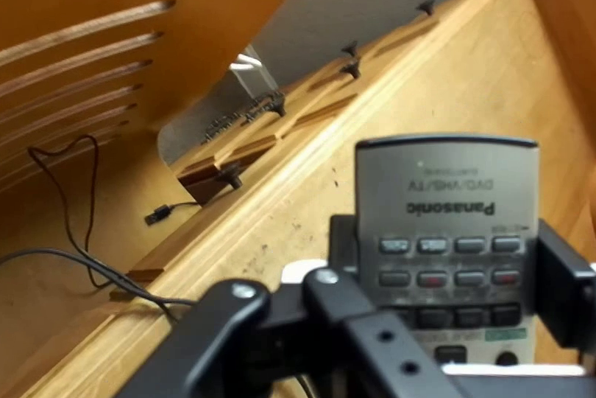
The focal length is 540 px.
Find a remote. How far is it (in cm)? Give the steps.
Pixel: (444, 185)
Edges: (357, 249), (534, 249)
Size in the image = 534 - 357 = 177 px
Real size ≈ 4.8 cm
Depth = focal length × real size / size in the image = 540 × 4.8 / 177 = 14.6 cm
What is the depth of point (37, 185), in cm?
58.0
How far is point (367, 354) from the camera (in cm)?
9.0
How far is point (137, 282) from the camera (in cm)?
37.4
